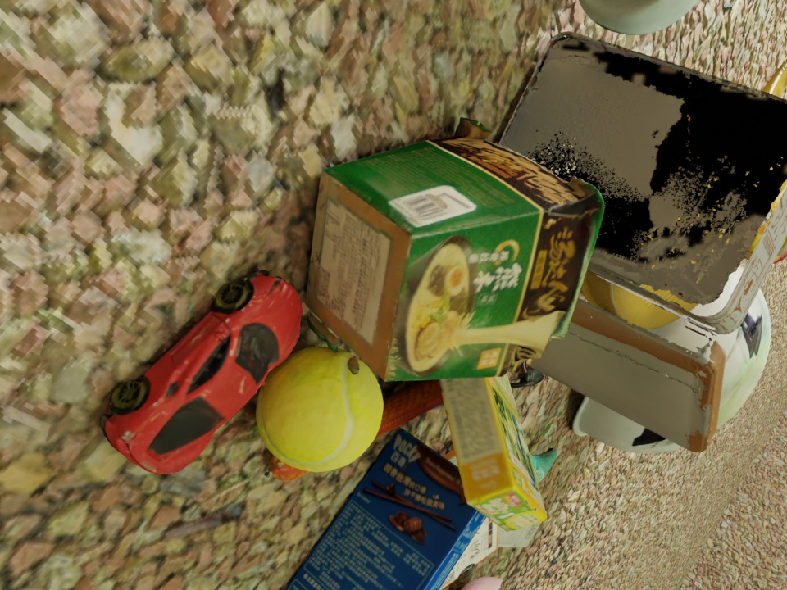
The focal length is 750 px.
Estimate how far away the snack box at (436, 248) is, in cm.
38.9
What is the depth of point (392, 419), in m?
0.47
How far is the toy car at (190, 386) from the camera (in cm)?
35.1
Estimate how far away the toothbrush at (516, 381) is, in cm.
60.3
